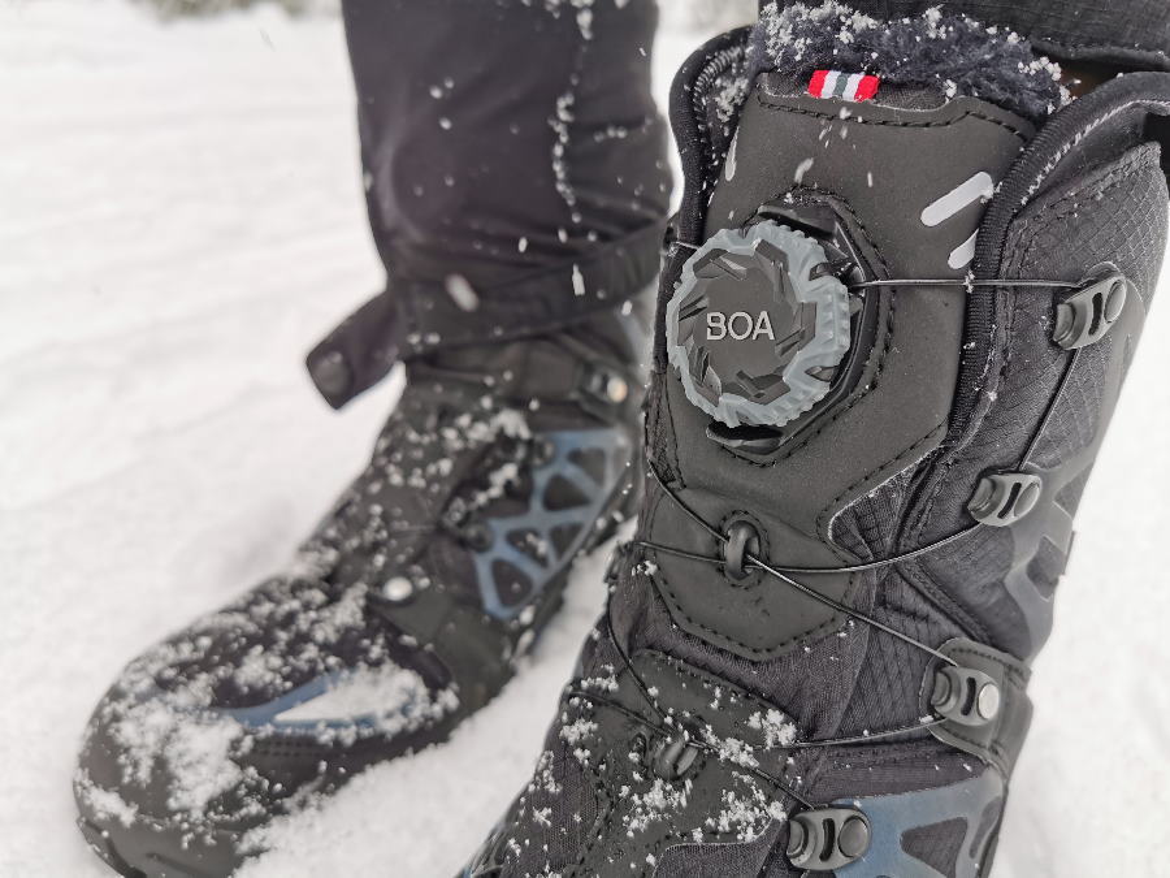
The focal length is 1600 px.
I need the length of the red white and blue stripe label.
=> roughly 1.2cm
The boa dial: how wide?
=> roughly 3.4cm
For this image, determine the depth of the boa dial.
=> roughly 27.0cm
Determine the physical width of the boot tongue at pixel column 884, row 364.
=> roughly 5.1cm
